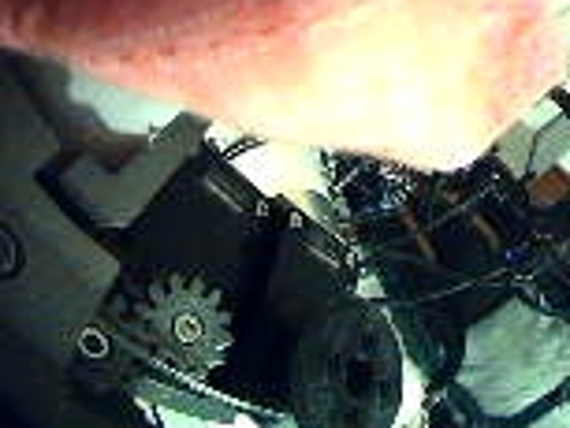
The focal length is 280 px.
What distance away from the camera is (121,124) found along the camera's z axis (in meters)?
0.272

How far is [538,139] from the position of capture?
82.7cm

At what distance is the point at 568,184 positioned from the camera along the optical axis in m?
1.106

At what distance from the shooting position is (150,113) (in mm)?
262
